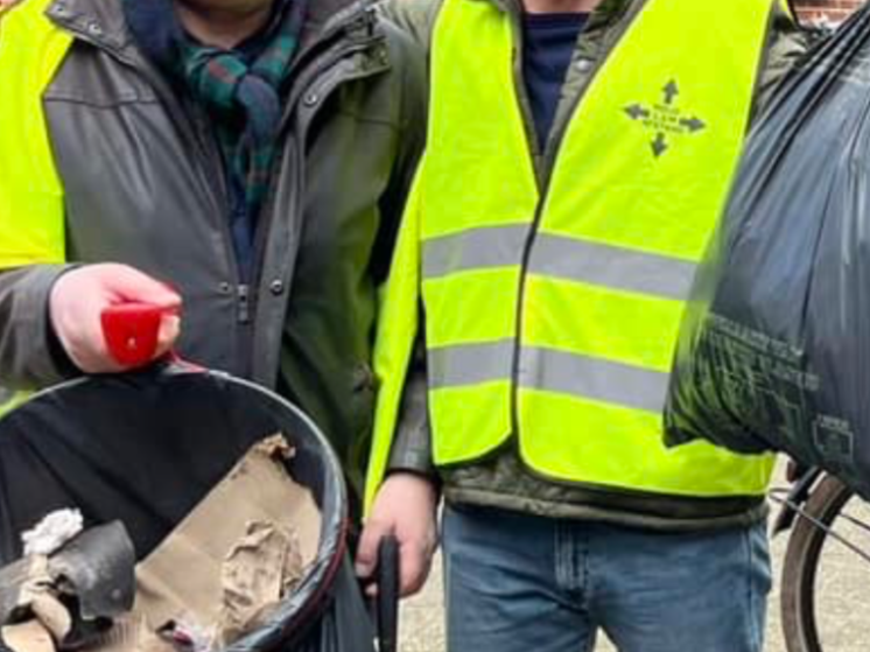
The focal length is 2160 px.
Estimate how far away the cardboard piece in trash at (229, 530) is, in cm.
244.9
